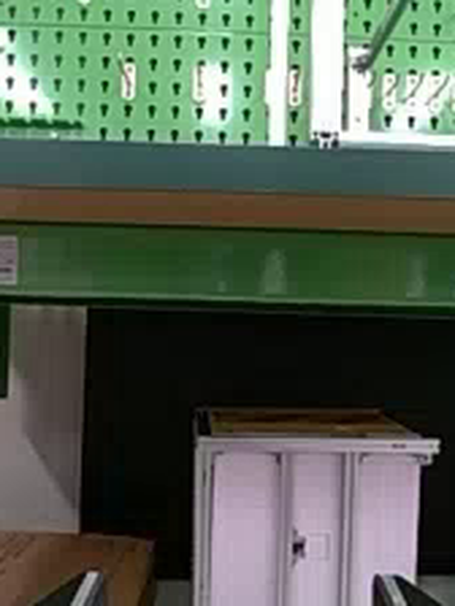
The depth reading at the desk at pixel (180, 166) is 1.2 feet.
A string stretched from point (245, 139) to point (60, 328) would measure 1.9 feet.
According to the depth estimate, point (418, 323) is 4.1 feet from the camera.
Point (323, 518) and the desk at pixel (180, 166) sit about 2.2 feet from each other.
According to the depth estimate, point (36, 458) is 4.4 feet from the camera.
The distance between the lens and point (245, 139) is 4.1 feet.
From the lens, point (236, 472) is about 2.8 feet away.
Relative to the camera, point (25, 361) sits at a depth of 4.4 feet.
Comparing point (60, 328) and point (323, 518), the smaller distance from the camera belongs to point (323, 518).
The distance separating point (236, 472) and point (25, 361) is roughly 2.3 feet.
